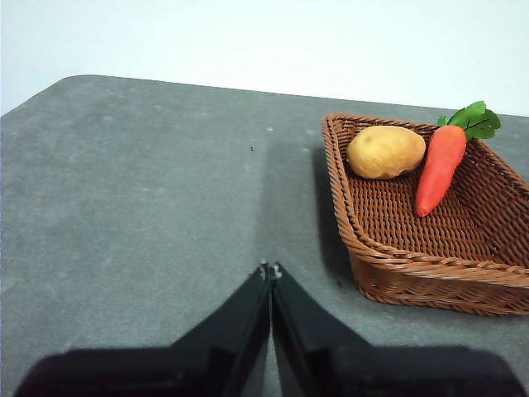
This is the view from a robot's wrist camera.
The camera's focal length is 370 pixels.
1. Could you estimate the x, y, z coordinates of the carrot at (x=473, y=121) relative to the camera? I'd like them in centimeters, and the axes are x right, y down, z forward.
(23.3, -8.9, 43.5)
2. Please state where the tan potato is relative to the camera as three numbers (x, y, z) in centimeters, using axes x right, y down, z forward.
(12.1, -5.0, 40.6)
